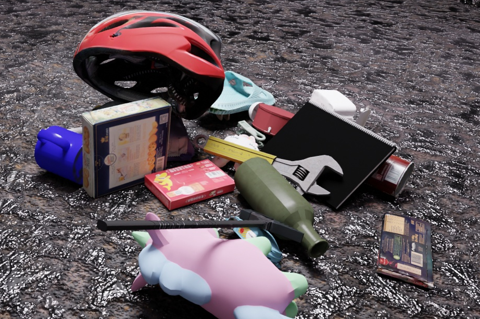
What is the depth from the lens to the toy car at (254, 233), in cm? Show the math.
Opposite edges: (230, 217), (282, 258)
Real size across the line of sight ≈ 9.5 cm
Size in the image = √((282 − 230)² + (258 − 217)²) = 66 px
Focal length ≈ 480 px
Distance from the camera = focal length × real size / size in the image = 480 × 9.5 / 66 = 69.1 cm
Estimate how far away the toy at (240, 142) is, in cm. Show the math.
Opposite edges: (217, 166), (250, 135)
Real size across the line of sight ≈ 8.7 cm
Size in the image = √((250 − 217)² + (166 − 135)²) = 45 px
Distance from the camera = focal length × real size / size in the image = 480 × 8.7 / 45 = 92.8 cm
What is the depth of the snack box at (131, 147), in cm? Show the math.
Opposite edges: (168, 102), (89, 195)
Real size across the line of sight ≈ 20.1 cm
Size in the image = √((168 − 89)² + (195 − 102)²) = 122 px
Distance from the camera = focal length × real size / size in the image = 480 × 20.1 / 122 = 79.1 cm
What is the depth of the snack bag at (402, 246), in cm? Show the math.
Opposite edges: (404, 215), (404, 281)
Real size across the line of sight ≈ 10.0 cm
Size in the image = 281 − 215 = 66 px
Distance from the camera = focal length × real size / size in the image = 480 × 10.0 / 66 = 72.7 cm
